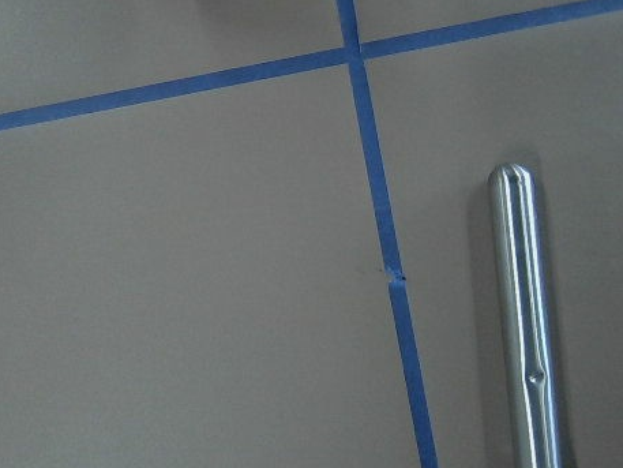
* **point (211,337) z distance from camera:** 383 mm
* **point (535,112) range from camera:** 377 mm
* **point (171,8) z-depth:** 379 mm
